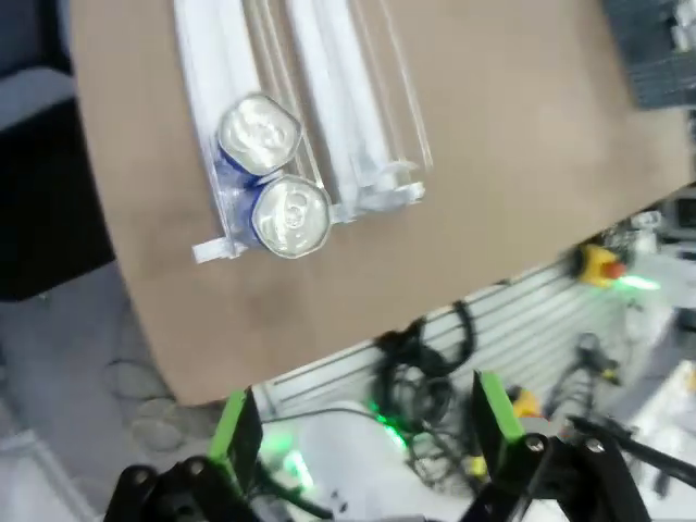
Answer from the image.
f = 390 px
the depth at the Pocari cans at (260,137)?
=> 8.9 in
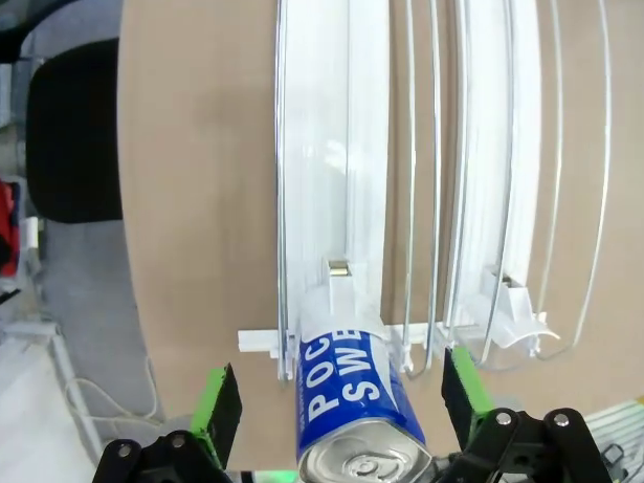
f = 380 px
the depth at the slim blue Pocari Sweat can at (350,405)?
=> 5.2 in
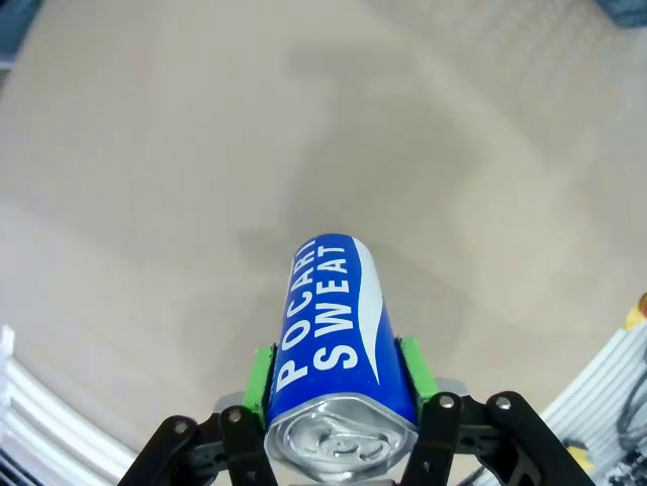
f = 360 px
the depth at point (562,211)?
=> 9.2 in
